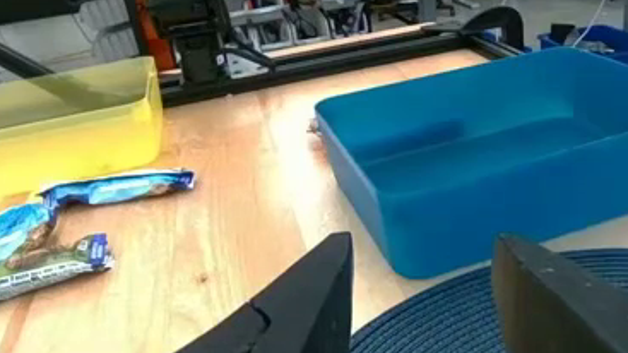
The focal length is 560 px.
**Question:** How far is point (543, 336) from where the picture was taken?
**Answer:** It's roughly 0.081 m from the lens.

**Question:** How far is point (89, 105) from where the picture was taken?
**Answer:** It's roughly 0.693 m from the lens.

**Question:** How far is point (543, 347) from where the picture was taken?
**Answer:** It's roughly 0.081 m from the lens.

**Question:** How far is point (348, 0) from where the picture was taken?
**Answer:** It's roughly 2.301 m from the lens.

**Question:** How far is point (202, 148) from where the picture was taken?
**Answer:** It's roughly 0.599 m from the lens.

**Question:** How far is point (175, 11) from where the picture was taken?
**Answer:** It's roughly 0.681 m from the lens.

